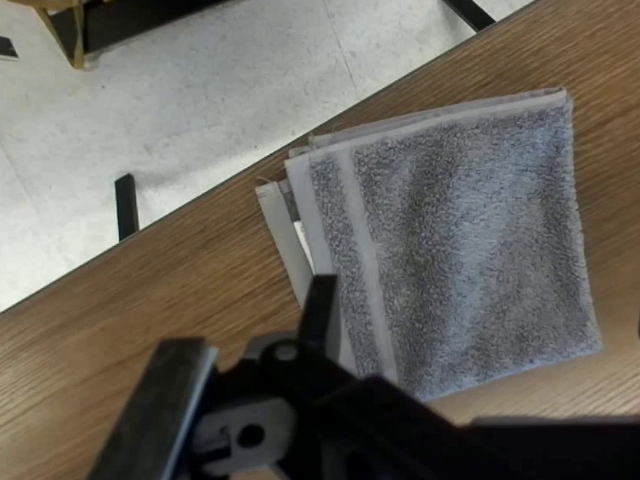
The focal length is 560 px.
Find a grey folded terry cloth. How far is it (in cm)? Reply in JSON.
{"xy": [467, 247], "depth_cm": 37.0}
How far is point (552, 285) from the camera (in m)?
0.38
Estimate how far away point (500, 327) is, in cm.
38.7
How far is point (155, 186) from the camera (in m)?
1.04
